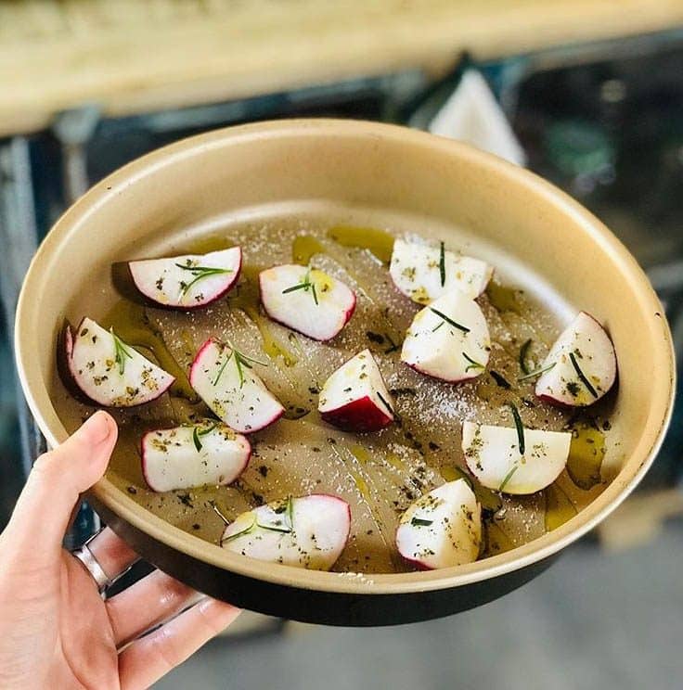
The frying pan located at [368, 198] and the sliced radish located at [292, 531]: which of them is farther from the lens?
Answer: The frying pan
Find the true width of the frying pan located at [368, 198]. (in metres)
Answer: 0.246 meters
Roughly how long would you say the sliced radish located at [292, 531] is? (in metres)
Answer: 0.042 meters
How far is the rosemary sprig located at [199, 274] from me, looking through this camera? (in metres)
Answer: 0.543 meters
